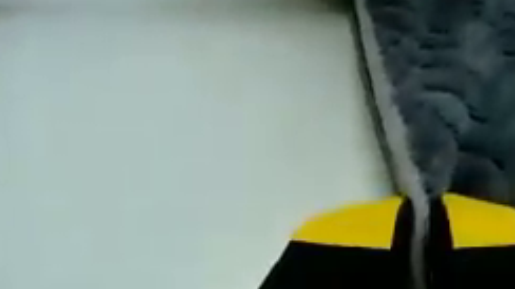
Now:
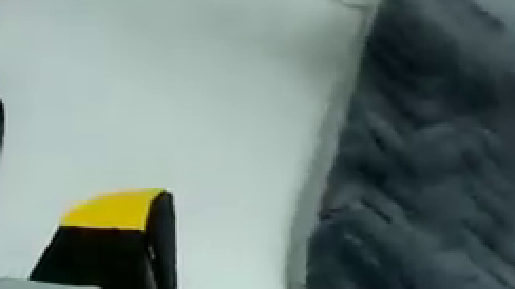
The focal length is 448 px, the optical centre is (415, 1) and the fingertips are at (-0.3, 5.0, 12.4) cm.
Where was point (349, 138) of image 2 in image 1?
[409, 108]
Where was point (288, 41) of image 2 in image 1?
[274, 35]
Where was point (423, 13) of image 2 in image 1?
out of view
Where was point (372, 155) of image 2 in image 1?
[445, 119]
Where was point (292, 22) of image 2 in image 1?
[267, 14]
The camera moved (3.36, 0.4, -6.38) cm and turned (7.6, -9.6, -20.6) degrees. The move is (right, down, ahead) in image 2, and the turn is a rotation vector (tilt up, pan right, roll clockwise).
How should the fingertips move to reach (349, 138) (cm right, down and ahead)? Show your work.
Match in image 1: (409, 108)
Lens distortion: small
Corrected for the turn = (409, 108) rotated by (-7.6, 9.6, 20.6) degrees = (434, 177)
Parallax in x = 434 - 349 = 85 px
Pixels from centre = 434 - 415 = 19 px
Depth = (focal length * move right - pixels from centre * move ahead) / parallax = (448 * 3.36 - 19 * (-6.38)) / 85 = (1505.28 - (-121.22)) / 85 = 1626.5 / 85 = 19.1 cm
Right of the camera ≈ -2.9 cm
Down from the camera ≈ 6.1 cm
Offset = (right, down, depth) - fingertips = (-2.9, 6.1, 19.1) - (-0.3, 5.0, 12.4) = (-2.6, 1.1, 6.7) cm
Between the fingers? no
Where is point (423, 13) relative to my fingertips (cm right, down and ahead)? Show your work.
Match in image 1: out of view, so can't triangulate
Depth ≈ 33.4 cm
Right of the camera = (x - centre x) * depth / focal length = (423 - 415) * 33.4 / 448 = 0.6 cm
Down from the camera = (y - centre y) * depth / focal length = (13 - 1) * 33.4 / 448 = 0.9 cm
Offset = (right, down, depth) - fingertips = (0.6, 0.9, 33.4) - (-0.3, 5.0, 12.4) = (0.9, -4.1, 21.0) cm
Between the fingers? no
